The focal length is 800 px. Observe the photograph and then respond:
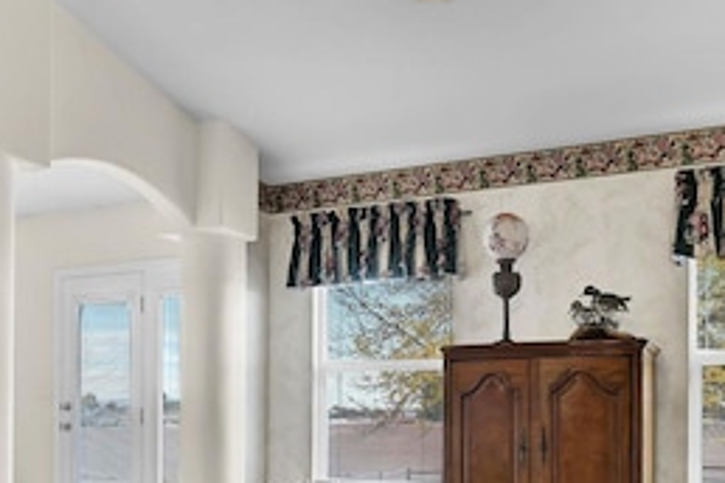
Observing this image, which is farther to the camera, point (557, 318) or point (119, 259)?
point (119, 259)

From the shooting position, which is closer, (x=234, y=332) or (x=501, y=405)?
(x=501, y=405)

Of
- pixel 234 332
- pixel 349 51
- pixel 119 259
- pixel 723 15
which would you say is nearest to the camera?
pixel 723 15

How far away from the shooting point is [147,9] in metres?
3.51

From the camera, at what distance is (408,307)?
4356mm

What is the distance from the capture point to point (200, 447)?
407 cm

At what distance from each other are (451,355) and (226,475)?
4.52 feet

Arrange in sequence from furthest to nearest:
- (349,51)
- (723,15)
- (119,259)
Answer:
(119,259) > (349,51) > (723,15)

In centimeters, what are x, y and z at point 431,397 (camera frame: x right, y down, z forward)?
(38, 85, 422)

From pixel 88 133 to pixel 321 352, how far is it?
5.63ft

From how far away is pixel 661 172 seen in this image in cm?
376

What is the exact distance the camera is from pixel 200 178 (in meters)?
4.25

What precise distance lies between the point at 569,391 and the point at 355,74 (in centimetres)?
170

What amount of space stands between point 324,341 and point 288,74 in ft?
4.94

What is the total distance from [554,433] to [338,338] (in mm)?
1589

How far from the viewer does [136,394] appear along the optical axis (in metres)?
5.37

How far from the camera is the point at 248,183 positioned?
173 inches

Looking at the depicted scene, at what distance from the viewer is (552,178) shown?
402 centimetres

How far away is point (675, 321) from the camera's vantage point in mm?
3628

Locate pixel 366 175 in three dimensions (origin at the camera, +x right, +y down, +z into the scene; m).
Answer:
(0.04, -0.33, 4.51)

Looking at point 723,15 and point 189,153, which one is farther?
point 189,153

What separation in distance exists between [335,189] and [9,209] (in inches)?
72.9

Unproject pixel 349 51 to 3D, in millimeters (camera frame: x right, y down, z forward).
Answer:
(-36, -779, 3610)
